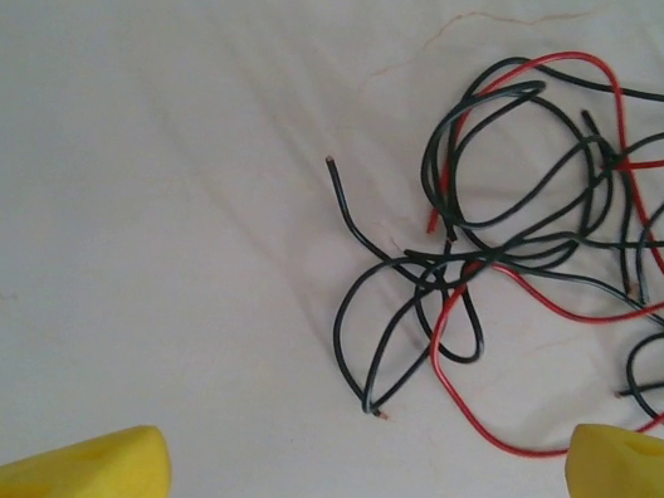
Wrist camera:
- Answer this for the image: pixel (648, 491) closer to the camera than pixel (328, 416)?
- yes
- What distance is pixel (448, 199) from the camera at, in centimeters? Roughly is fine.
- approximately 23cm
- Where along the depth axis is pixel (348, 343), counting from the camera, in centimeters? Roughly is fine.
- approximately 23cm
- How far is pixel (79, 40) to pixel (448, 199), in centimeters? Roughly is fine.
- approximately 18cm
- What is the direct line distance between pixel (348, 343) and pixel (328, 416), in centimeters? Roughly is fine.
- approximately 3cm
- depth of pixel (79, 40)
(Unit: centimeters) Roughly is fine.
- approximately 23cm
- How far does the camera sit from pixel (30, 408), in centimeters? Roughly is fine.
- approximately 22cm
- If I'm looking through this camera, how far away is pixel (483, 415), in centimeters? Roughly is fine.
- approximately 23cm
